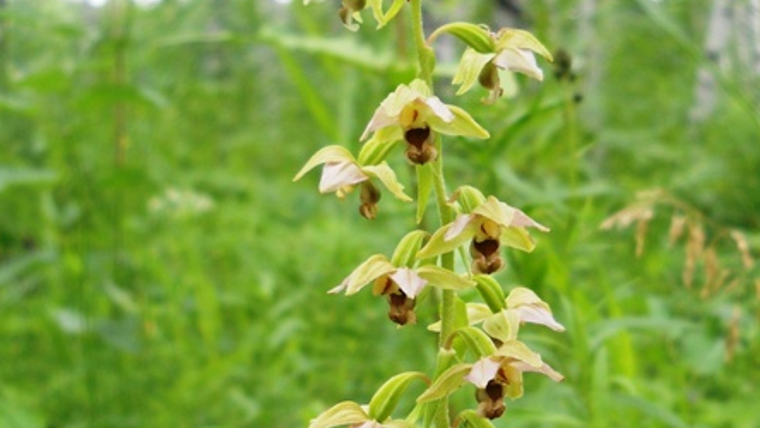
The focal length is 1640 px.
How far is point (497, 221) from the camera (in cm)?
30.9
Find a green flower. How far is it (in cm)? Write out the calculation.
Location: (420, 120)
Edge pixels: (372, 117), (486, 130)
Apparent size = sqrt((486 - 372)^2 + (130 - 117)^2) = 115 px
Physical size: about 2.2 cm
Distance = focal length * physical size / apparent size = 1640 * 2.2 / 115 = 31.4 cm
